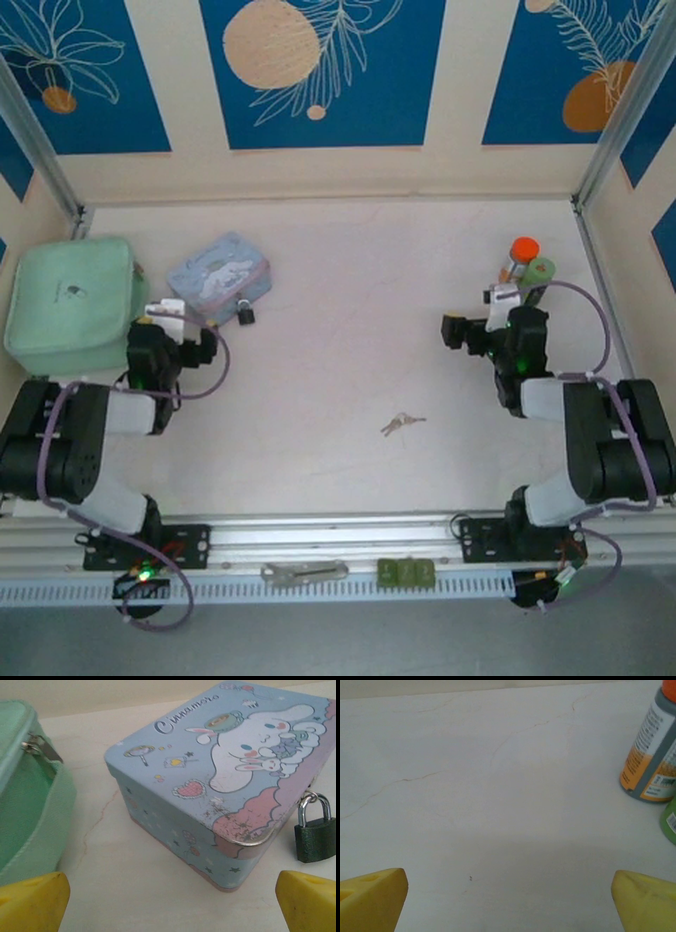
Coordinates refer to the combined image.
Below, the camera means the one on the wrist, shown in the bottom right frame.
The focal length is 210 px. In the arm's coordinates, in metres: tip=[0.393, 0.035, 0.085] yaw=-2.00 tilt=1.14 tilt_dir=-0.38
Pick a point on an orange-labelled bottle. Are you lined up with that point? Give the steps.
Orange-labelled bottle: pixel (649, 759)
Where the gripper would land if lowered vertically: (520, 912)
Gap right in the picture ~ 0.108 m
Gap up in the picture ~ 0.097 m
Picture right, in the arm's axes = (cos(yaw), sin(yaw)) = (cos(-2.00), sin(-2.00)) = (-0.416, -0.909)
Picture up, in the arm's axes = (-sin(yaw), cos(yaw)) = (0.909, -0.416)
Move = gap right * picture right + gap up * picture up = 0.108 * (-0.416, -0.909) + 0.097 * (0.909, -0.416) = (0.043, -0.139) m
New position = tip + move = (0.393, 0.035) + (0.043, -0.139) = (0.436, -0.104) m
Length of the move = sqrt(0.043**2 + (-0.139)**2) = 0.145 m
Lined up (within 0.02 m)? 0.145 >= 0.02, so no
